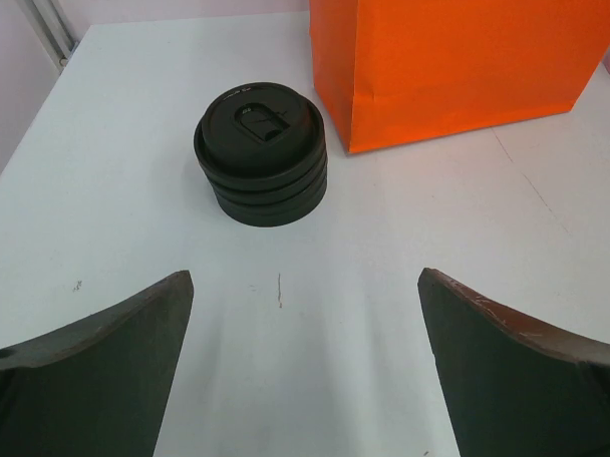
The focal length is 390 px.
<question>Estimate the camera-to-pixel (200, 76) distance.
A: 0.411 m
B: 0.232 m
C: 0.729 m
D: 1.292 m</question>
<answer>A</answer>
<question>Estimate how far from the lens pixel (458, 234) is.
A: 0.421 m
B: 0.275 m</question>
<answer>B</answer>
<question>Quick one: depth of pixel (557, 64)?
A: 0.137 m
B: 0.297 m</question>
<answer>B</answer>
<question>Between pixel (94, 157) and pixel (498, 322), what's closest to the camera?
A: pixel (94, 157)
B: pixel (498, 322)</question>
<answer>B</answer>
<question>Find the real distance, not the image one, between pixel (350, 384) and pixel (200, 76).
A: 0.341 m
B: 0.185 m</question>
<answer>A</answer>
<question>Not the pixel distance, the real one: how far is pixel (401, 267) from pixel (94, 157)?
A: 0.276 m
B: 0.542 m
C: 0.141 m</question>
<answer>A</answer>
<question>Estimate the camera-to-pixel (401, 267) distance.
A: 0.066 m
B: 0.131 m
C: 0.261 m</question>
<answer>C</answer>
